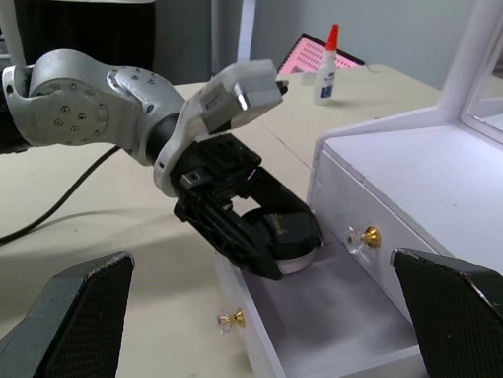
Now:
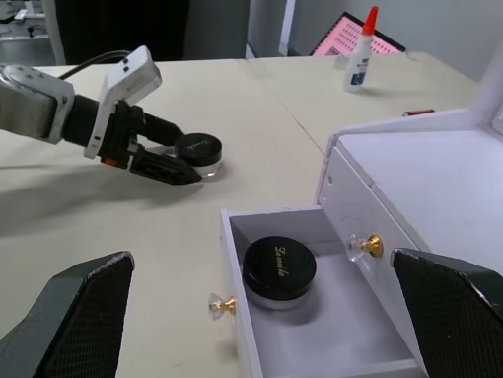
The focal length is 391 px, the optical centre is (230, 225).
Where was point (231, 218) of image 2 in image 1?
hidden
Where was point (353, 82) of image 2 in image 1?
[322, 95]
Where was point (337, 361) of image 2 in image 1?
[347, 355]
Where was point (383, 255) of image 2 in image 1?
[381, 245]
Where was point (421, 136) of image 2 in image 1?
[400, 134]
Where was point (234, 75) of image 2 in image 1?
hidden
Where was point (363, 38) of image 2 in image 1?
[327, 54]
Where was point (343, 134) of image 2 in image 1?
[329, 138]
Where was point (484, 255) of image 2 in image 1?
[477, 231]
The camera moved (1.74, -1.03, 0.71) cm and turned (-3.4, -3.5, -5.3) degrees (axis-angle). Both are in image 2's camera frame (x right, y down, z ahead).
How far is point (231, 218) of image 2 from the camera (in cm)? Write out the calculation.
Same point in image 1: hidden, so can't triangulate
Estimated depth ≈ 29.6 cm
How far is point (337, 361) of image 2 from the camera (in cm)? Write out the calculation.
Same point in image 1: (347, 355)
Lens distortion: small
Corrected for the turn = (347, 355) rotated by (3.4, 3.5, 5.3) degrees = (359, 343)
Shift in x = 359 − 337 = 22 px
Pixels from centre = 359 − 230 = 129 px
Depth = (focal length × move right − pixels from centre × move ahead) / shift = (391 × 1.74 − 129 × 0.71) / 22 = (680.34 − 91.59) / 22 = 588.75 / 22 = 26.8 cm
